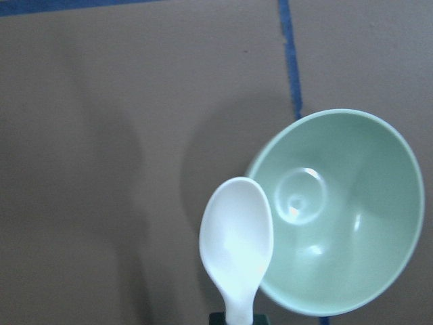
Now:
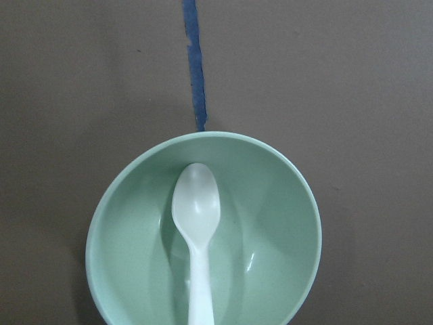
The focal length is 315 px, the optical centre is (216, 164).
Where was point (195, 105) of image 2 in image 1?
[292, 95]
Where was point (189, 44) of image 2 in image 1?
[285, 42]
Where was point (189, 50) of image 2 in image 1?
[285, 47]
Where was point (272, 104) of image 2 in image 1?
[356, 90]
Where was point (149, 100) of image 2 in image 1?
[255, 92]
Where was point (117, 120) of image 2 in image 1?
[230, 111]
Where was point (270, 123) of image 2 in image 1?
[355, 107]
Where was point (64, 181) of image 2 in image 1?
[189, 166]
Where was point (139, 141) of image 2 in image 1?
[248, 129]
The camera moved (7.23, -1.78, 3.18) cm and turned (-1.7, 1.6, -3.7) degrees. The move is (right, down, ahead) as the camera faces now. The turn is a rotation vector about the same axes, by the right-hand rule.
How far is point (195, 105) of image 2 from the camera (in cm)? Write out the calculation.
Same point in image 1: (292, 95)
Lens distortion: small
With the camera's turn undone = (292, 95) rotated by (1.7, -1.6, 3.7) degrees = (288, 90)
Parallax in x = 288 - 195 = 93 px
Pixels from centre = 288 - 216 = 72 px
Depth = (focal length × move right - pixels from centre × move ahead) / parallax = (315 × 7.23 - 72 × 3.18) / 93 = (2277.45 - 228.96) / 93 = 2048.49 / 93 = 22.0 cm
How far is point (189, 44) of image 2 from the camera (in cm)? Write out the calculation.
Same point in image 1: (285, 42)
Lens distortion: small
With the camera's turn undone = (285, 42) rotated by (1.7, -1.6, 3.7) degrees = (285, 36)
Parallax in x = 285 - 189 = 96 px
Pixels from centre = 285 - 216 = 69 px
Depth = (focal length × move right - pixels from centre × move ahead) / parallax = (315 × 7.23 - 69 × 3.18) / 96 = (2277.45 - 219.42) / 96 = 2058.03 / 96 = 21.4 cm
